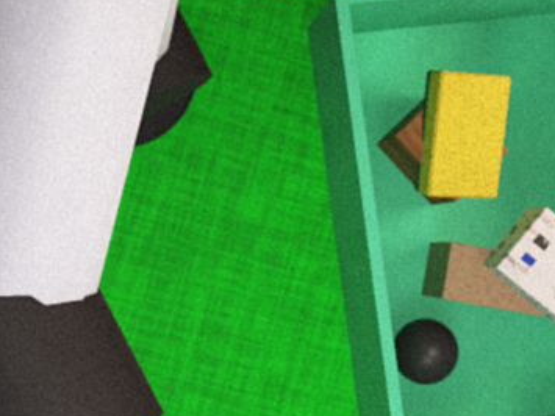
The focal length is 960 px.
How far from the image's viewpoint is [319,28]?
79.7 cm

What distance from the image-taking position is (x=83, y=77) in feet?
1.007

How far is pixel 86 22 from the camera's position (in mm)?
303

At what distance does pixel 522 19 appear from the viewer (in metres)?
0.874

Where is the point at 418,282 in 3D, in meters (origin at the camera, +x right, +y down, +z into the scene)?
(0.125, 0.066, 0.850)

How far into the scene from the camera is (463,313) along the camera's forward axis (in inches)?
33.65

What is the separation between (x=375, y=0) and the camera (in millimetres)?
733

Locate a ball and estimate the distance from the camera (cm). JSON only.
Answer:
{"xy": [426, 351], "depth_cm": 79.2}

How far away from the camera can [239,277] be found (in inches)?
32.71

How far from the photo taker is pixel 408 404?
84.4 cm
